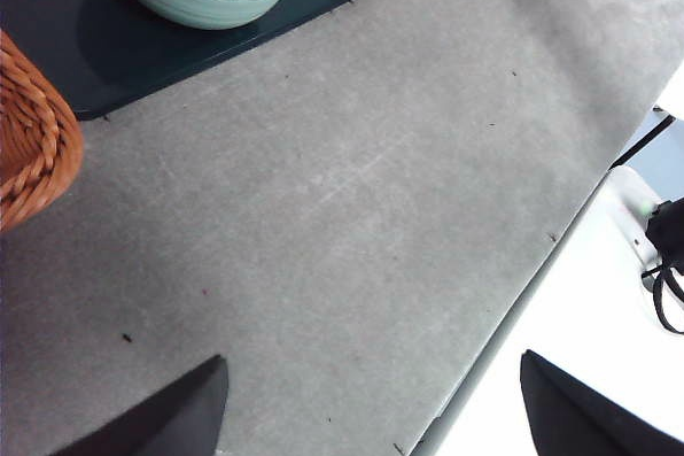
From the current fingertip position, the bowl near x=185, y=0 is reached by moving 0.11 m left, 0.09 m up and 0.22 m forward.
